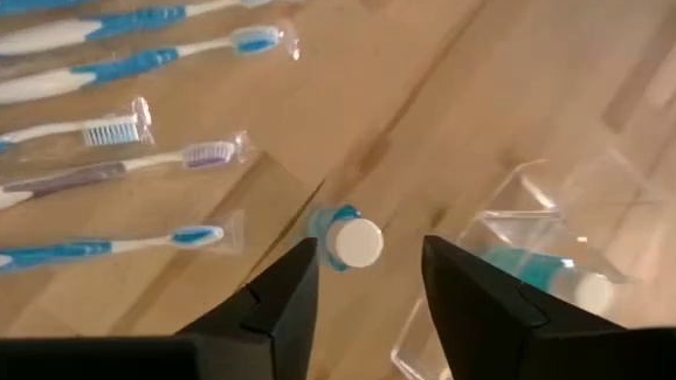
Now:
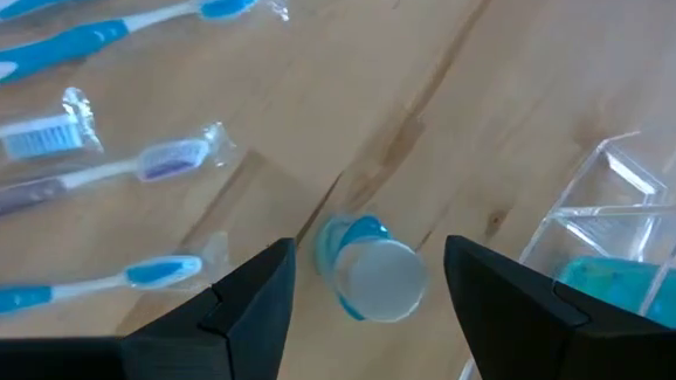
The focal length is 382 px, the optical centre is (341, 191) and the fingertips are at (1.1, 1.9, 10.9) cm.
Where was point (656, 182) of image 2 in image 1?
[552, 197]
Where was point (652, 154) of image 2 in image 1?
[552, 177]
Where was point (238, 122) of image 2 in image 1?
[256, 130]
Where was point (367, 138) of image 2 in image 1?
[349, 150]
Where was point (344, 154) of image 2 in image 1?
[331, 160]
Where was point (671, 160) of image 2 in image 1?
[566, 182]
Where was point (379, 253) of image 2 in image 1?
[359, 227]
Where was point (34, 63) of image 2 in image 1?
[109, 76]
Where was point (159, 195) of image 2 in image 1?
[195, 180]
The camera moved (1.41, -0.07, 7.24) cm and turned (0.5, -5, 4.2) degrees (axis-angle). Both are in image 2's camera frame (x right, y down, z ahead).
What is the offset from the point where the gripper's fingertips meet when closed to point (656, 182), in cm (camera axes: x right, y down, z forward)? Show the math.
Same point in image 1: (552, 197)
Lens distortion: small
Without the rotation = (552, 197) rotated by (-0.5, 5, -4.2) degrees = (598, 183)
Parallax in x = 598 - 656 = -58 px
Pixels from centre = 598 - 341 = 257 px
Depth = (focal length × move right - pixels from centre × move ahead) / parallax = (382 × 1.41 - 257 × 7.24) / (-58) = (538.62 - 1860.68) / (-58) = -1322.06 / (-58) = 22.8 cm
Right of the camera ≈ 19.1 cm
Down from the camera ≈ -0.5 cm
From the fingertips = (right, down, depth) - fingertips = (19.1, -0.5, 22.8) - (1.1, 1.9, 10.9) = (18.0, -2.4, 11.9) cm
Would closing now pinch that exact spot? no
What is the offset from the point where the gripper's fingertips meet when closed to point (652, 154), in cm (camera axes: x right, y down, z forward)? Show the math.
Same point in image 1: (552, 177)
Lens distortion: small
Without the rotation = (552, 177) rotated by (-0.5, 5, -4.2) degrees = (596, 162)
Parallax in x = 596 - 652 = -56 px
Pixels from centre = 596 - 341 = 255 px
Depth = (focal length × move right - pixels from centre × move ahead) / parallax = (382 × 1.41 - 255 × 7.24) / (-56) = (538.62 - 1846.2) / (-56) = -1307.58 / (-56) = 23.3 cm
Right of the camera ≈ 19.2 cm
Down from the camera ≈ -2.3 cm
From the fingertips = (right, down, depth) - fingertips = (19.2, -2.3, 23.3) - (1.1, 1.9, 10.9) = (18.1, -4.2, 12.4) cm
Would closing now pinch that exact spot? no
